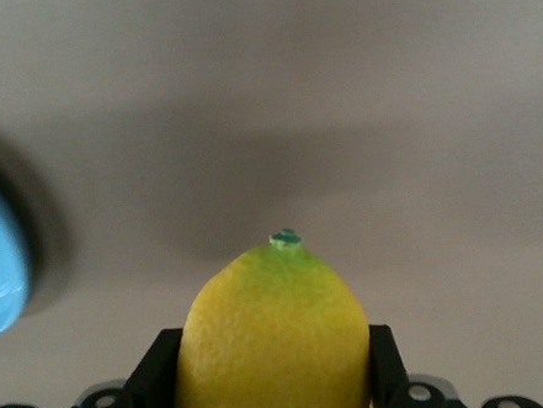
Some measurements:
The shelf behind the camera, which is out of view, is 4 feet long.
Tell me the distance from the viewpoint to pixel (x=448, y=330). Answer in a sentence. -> It's 31.8 centimeters away.
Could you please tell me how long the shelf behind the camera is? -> 4 feet long
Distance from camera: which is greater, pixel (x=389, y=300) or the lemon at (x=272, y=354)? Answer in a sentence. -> I'd go with pixel (x=389, y=300).
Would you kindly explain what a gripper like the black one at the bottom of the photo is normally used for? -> It is normally used for grasping and holding objects.
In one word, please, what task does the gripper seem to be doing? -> Grasping
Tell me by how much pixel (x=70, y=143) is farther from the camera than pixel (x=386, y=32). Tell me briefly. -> Roughly 7.2 centimeters farther from the camera.
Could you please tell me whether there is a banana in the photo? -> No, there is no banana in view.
